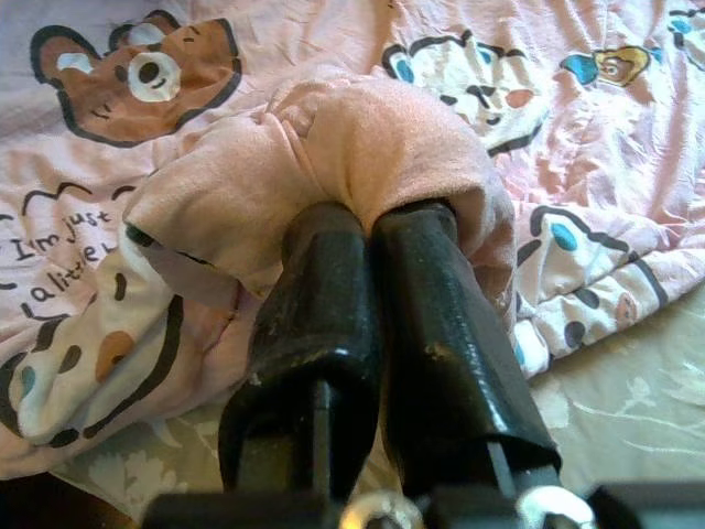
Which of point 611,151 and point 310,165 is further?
point 611,151

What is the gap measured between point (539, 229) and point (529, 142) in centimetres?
12.8

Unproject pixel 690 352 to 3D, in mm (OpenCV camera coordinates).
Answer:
(289, 77, 371)

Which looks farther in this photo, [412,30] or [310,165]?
[412,30]

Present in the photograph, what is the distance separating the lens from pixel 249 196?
0.324ft

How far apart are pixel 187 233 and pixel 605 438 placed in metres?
0.351

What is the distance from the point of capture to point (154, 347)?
10.15 inches

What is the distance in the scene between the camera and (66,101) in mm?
404

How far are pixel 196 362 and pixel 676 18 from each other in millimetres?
749

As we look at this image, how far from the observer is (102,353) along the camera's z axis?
0.247 m

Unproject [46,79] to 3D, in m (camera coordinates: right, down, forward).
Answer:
(-0.276, -0.165, 0.402)

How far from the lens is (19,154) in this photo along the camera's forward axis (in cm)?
37.0

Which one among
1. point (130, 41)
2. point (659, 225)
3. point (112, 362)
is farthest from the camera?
point (130, 41)

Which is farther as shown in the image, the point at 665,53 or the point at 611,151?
the point at 665,53

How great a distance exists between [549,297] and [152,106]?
0.402 m

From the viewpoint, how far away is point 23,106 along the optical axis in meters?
0.385

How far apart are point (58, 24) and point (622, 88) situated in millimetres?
610

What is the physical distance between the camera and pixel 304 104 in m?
0.103

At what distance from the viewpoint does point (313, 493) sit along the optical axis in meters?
0.053

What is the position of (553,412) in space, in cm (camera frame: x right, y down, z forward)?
(15.5, 11.5, 33.5)

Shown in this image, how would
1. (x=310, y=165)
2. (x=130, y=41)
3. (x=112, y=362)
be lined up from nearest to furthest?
(x=310, y=165) → (x=112, y=362) → (x=130, y=41)

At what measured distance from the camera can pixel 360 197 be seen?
3.37 inches

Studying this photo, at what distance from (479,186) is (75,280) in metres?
0.336
